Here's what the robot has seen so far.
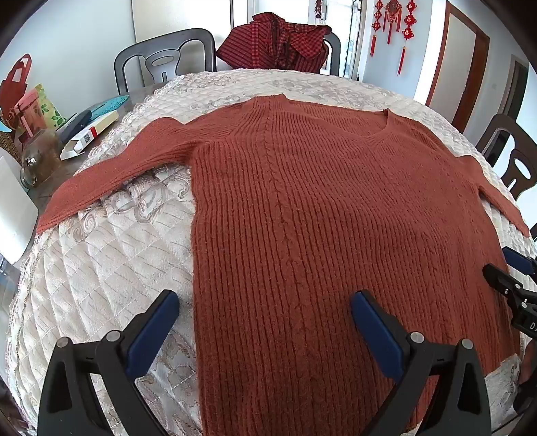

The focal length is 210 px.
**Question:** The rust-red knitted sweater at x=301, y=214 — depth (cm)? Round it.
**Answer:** 13 cm

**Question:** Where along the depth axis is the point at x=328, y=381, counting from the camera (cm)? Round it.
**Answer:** 7 cm

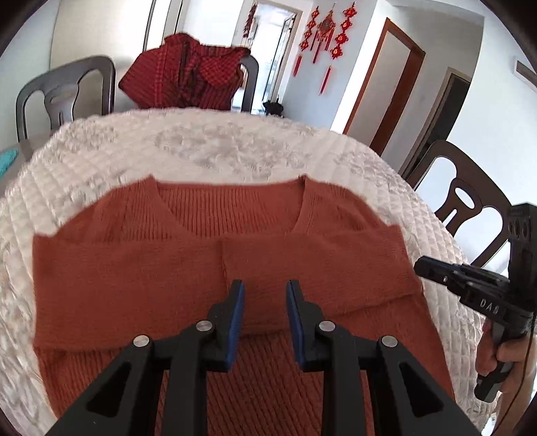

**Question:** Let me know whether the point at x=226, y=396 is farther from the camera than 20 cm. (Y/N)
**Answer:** N

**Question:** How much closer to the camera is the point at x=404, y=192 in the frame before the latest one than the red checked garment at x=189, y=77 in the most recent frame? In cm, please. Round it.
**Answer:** 34 cm

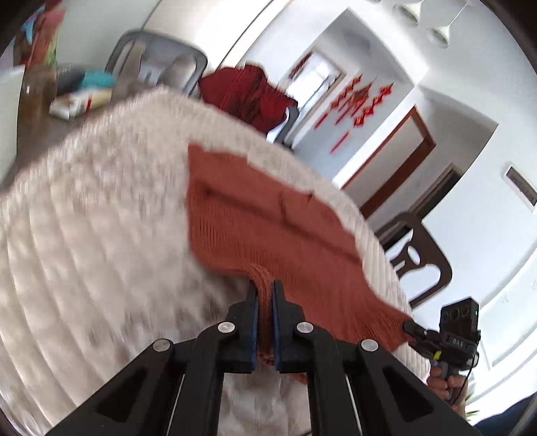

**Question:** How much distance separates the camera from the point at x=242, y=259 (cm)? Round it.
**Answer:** 21 cm

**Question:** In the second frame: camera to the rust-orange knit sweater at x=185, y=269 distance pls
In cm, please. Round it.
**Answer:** 13 cm

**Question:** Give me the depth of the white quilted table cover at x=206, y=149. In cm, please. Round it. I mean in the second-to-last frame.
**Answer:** 27 cm

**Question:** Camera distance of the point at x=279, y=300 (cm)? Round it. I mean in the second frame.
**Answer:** 13 cm

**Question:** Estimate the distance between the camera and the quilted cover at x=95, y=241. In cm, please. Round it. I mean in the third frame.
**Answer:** 12 cm

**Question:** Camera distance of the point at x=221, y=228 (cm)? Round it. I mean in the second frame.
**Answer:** 17 cm

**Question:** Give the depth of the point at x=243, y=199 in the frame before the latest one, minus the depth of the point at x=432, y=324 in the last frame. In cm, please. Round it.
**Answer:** -77 cm

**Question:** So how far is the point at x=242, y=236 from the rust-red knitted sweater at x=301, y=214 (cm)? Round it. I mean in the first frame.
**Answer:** 4 cm

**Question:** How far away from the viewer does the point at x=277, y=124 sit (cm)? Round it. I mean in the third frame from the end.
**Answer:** 21 cm

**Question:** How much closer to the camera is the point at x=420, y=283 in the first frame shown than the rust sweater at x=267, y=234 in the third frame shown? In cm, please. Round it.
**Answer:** 18 cm

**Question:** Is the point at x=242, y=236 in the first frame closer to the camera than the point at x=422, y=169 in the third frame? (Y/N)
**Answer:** Y

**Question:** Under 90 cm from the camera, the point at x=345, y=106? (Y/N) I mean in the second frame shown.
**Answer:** N

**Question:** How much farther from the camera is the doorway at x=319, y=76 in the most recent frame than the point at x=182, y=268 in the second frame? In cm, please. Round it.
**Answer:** 291 cm

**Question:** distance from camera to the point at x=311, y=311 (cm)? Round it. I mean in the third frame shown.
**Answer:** 22 cm

